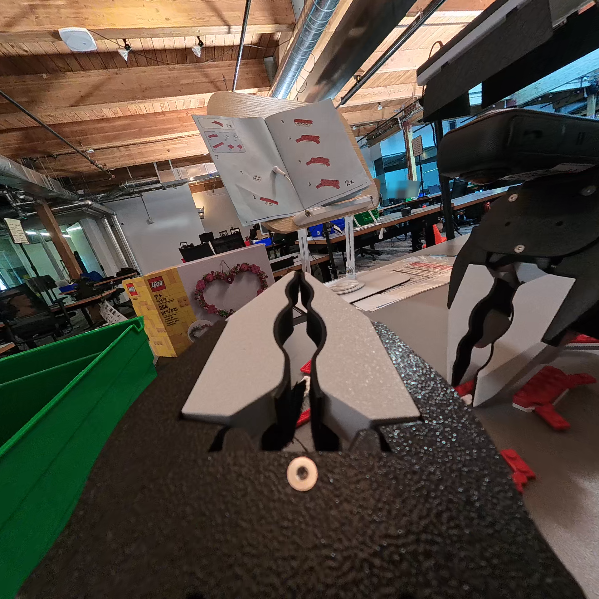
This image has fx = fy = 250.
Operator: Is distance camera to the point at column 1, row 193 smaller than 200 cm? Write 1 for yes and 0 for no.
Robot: 0
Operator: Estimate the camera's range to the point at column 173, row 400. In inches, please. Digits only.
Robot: 2.6
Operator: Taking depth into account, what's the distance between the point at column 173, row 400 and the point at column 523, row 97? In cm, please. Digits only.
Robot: 631.3
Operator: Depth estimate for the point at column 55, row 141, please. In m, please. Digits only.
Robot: 4.143
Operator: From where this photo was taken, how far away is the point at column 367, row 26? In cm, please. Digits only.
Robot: 255.7
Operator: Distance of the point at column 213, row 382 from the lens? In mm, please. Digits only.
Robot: 72
